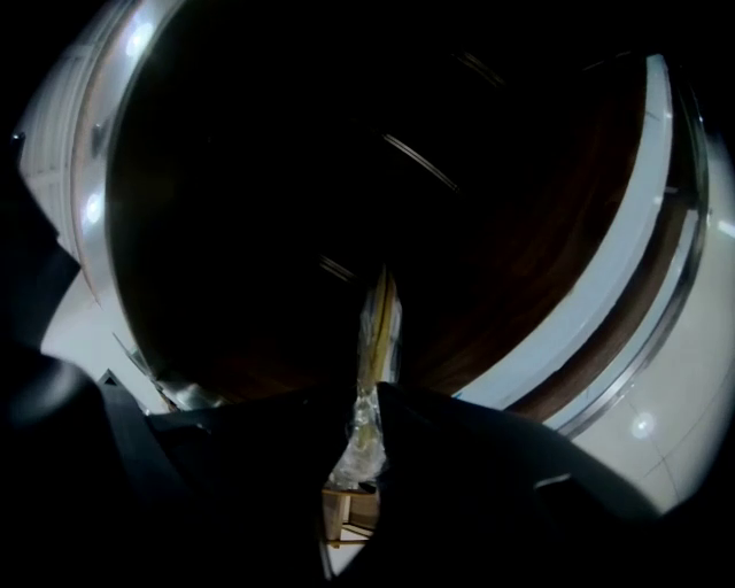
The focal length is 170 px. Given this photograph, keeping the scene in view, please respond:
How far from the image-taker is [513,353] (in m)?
0.09

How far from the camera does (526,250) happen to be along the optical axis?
0.383 ft

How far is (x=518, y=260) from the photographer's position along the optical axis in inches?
4.82

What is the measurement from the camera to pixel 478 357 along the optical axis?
0.382ft

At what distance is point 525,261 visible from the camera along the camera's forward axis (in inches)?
4.53
